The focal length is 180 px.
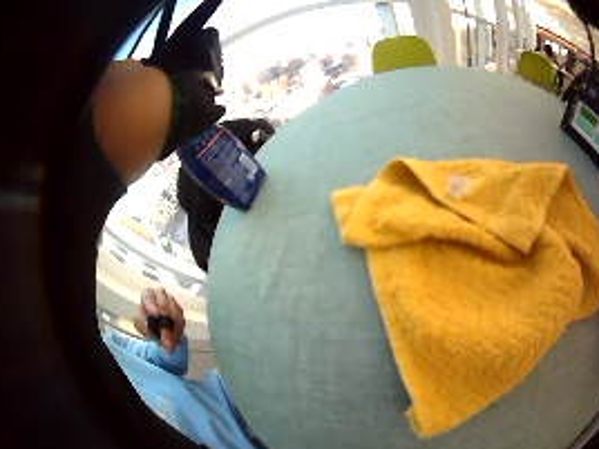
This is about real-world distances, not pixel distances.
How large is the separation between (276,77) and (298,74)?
16.13 inches

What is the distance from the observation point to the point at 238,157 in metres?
0.292

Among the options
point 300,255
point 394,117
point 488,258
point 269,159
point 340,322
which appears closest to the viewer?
point 488,258

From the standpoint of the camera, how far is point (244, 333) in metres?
0.179

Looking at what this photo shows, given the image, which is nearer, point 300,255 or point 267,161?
point 300,255

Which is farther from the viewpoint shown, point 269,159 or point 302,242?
point 269,159

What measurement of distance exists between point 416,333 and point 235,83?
12.942ft

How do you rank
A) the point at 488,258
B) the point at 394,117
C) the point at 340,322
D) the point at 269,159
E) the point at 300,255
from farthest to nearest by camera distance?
1. the point at 269,159
2. the point at 394,117
3. the point at 300,255
4. the point at 340,322
5. the point at 488,258

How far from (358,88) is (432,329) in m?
0.611

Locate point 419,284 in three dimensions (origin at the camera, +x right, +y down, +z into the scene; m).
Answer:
(0.080, 0.044, 0.104)

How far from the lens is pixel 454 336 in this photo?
66 millimetres

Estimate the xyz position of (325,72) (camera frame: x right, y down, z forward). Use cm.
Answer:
(26.5, -275.2, 256.2)

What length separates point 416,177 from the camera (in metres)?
0.143

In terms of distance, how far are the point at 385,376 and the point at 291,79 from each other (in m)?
3.766

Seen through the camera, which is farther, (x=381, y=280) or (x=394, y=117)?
(x=394, y=117)

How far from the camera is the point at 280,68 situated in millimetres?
2520

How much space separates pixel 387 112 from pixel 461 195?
244 millimetres

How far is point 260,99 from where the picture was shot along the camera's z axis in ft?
9.570

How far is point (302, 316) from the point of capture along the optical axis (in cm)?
15.3

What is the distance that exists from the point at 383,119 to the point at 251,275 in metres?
0.317

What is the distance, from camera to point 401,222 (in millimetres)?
123

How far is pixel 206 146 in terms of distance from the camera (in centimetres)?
24.5

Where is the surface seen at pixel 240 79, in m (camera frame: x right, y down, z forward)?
(-1.306, -2.589, 2.623)
